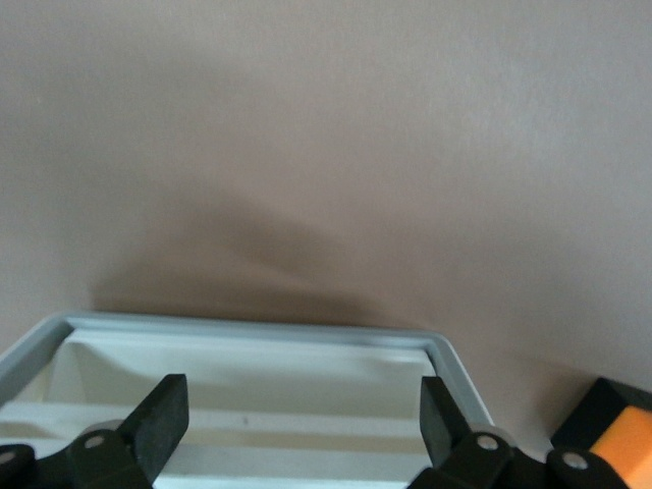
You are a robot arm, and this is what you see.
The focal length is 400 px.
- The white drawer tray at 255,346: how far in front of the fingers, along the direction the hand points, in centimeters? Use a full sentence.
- The fingertips would draw level with the white drawer tray at 255,346 after a forward move of 10.7 centimeters.
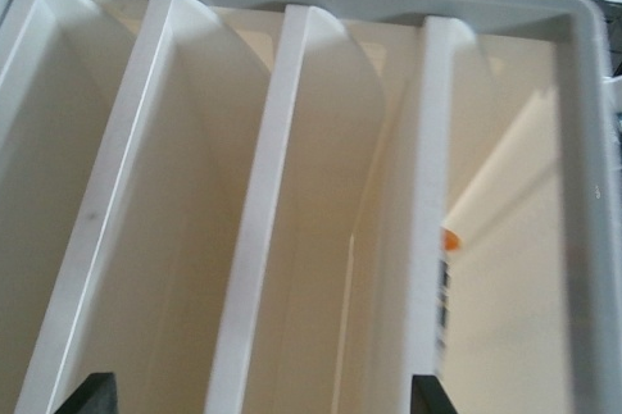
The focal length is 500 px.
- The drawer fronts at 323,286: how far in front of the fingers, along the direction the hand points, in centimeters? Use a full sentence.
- The fingertips would draw level with the drawer fronts at 323,286 after a forward move of 33.2 centimeters.
